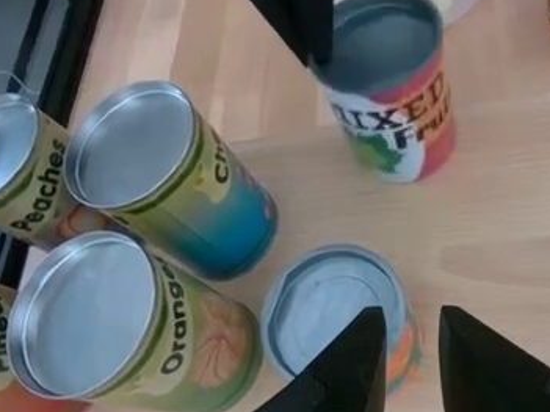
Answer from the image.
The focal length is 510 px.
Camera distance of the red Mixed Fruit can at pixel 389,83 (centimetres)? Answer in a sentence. Seen from the camera, the red Mixed Fruit can at pixel 389,83 lies at a depth of 22.3 cm.
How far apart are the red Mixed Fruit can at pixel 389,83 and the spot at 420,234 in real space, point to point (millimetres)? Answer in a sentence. The direct distance between the red Mixed Fruit can at pixel 389,83 and the spot at 420,234 works out to 92 mm.
